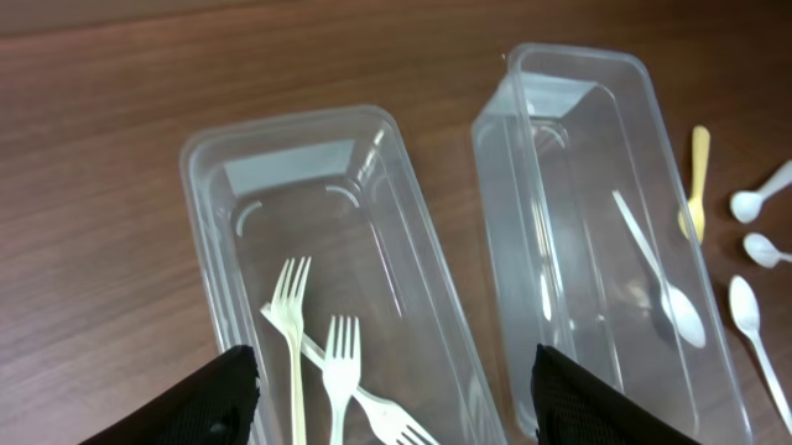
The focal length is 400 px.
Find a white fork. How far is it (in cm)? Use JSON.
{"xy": [342, 359], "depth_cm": 30.9}
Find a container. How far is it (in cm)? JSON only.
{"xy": [571, 140], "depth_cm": 41.7}
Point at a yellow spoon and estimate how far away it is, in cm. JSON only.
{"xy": [699, 131], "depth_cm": 46.4}
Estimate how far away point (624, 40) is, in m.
0.483
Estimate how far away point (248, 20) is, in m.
0.366
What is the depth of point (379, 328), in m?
0.323
